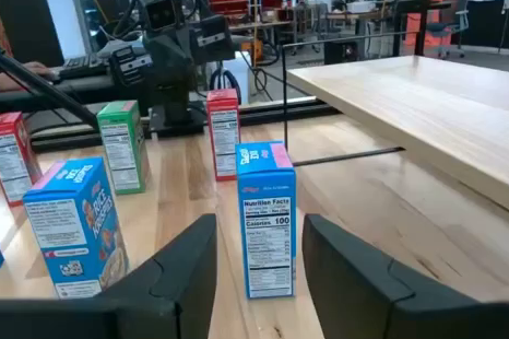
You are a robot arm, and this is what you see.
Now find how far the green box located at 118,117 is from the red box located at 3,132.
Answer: 161 mm
